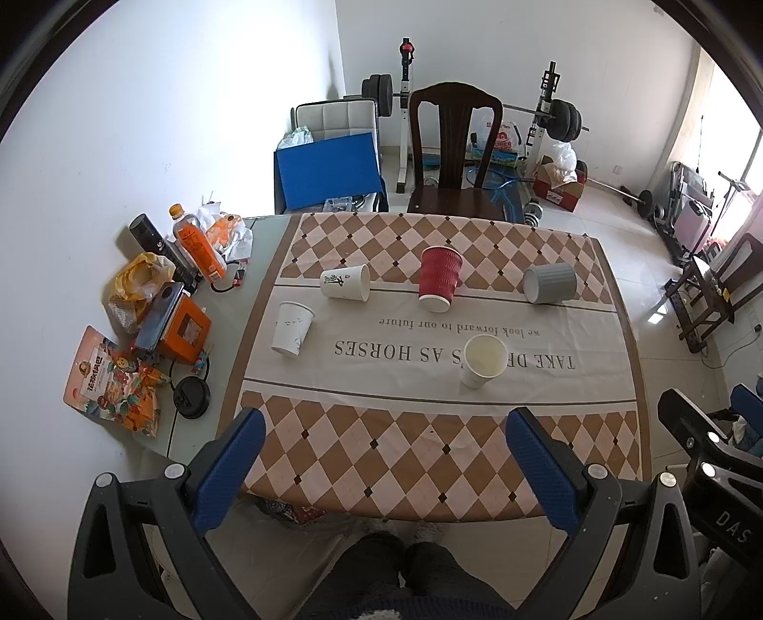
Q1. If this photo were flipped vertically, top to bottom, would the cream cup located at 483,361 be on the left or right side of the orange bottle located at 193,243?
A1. Right

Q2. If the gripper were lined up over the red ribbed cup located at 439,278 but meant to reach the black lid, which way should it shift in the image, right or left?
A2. Left

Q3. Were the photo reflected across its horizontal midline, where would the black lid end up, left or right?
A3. Left

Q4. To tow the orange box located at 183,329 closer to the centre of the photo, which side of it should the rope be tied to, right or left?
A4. Right

